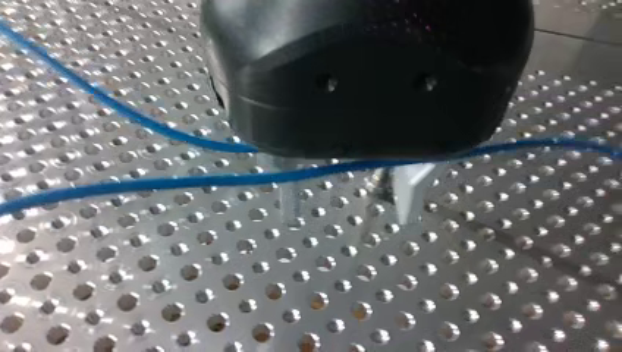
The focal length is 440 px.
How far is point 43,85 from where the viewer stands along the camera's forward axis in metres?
0.282

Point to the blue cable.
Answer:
(147,182)

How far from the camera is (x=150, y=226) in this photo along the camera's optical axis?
220 mm

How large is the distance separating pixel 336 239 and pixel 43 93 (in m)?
0.204

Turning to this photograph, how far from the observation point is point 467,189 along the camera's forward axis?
25.8cm

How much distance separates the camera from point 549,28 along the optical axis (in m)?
0.394

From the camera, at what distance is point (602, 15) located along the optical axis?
1.388 feet

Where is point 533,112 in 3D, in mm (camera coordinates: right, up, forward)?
(153, 52, 314)

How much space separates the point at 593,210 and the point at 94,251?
26.7 cm

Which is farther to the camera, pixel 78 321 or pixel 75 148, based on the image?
pixel 75 148

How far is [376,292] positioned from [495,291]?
2.31 inches

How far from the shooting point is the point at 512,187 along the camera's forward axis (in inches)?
10.41

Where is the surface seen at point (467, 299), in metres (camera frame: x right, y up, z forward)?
(0.072, -0.054, 0.211)

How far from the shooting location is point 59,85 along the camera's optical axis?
28.2cm

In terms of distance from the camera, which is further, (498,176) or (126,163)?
(498,176)

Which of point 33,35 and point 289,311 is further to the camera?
point 33,35

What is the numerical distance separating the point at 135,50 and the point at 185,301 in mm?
203

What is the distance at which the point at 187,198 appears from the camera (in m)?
0.237
